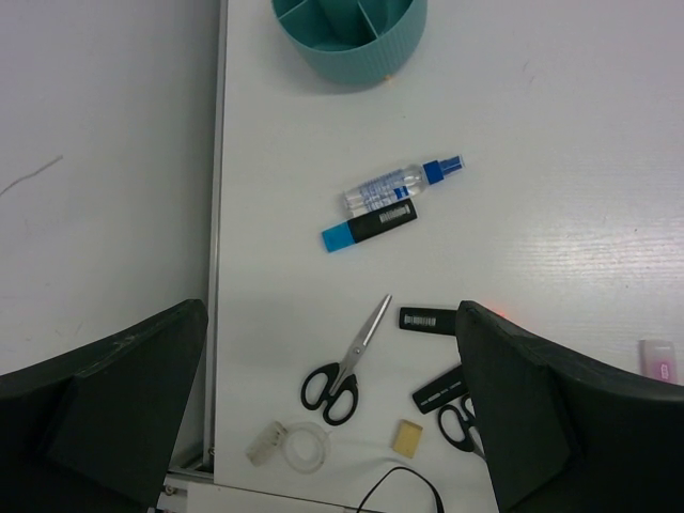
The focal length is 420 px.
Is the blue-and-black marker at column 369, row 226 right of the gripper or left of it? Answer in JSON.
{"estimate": "right"}
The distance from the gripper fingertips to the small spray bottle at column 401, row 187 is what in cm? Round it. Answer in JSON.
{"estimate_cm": 30}
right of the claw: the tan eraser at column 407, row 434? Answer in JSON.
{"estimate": true}
